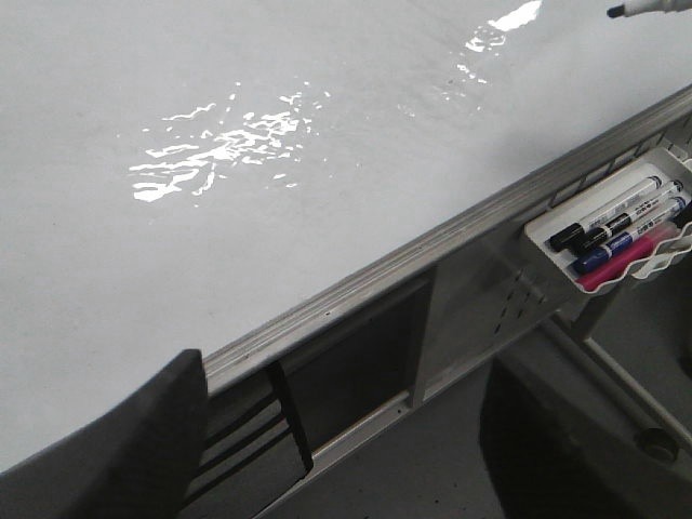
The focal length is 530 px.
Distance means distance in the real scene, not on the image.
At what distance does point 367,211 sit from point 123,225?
0.128 meters

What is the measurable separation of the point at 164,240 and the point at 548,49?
25.9 cm

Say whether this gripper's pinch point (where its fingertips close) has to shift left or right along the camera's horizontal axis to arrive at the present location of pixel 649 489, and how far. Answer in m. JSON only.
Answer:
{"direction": "right", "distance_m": 0.039}

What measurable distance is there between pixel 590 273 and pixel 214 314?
0.361 m

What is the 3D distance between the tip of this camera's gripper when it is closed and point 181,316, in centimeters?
17.1

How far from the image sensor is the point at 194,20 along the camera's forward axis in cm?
24.9

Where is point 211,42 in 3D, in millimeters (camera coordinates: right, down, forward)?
(-64, -92, 254)

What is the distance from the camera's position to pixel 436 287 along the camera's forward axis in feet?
1.499

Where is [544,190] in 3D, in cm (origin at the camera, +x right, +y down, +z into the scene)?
(12.9, -3.1, 35.0)

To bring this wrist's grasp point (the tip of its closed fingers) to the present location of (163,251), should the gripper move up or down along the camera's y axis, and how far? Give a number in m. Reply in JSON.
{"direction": "up", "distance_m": 0.027}

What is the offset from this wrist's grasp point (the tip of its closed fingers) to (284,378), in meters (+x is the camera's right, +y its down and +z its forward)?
(-0.048, 0.079, 0.306)

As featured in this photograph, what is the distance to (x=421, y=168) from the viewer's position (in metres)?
0.315

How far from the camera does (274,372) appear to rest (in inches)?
15.83

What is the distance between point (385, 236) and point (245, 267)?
0.277 ft

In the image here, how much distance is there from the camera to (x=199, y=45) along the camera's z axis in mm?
252

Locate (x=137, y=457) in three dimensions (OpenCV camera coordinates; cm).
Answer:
(-3.0, 3.2, 7.8)

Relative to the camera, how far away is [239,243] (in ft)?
0.899

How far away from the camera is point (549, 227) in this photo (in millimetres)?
511

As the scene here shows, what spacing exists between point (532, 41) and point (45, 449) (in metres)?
0.346

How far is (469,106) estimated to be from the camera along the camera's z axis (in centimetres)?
32.3

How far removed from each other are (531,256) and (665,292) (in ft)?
3.113

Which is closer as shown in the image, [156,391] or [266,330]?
[156,391]

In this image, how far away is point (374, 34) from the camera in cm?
29.0

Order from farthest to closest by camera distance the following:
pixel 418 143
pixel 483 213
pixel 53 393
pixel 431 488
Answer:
1. pixel 431 488
2. pixel 483 213
3. pixel 418 143
4. pixel 53 393

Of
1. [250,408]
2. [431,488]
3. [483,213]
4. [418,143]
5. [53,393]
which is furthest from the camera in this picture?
[431,488]

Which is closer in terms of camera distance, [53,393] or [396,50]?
[53,393]

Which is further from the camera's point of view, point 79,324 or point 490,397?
point 79,324
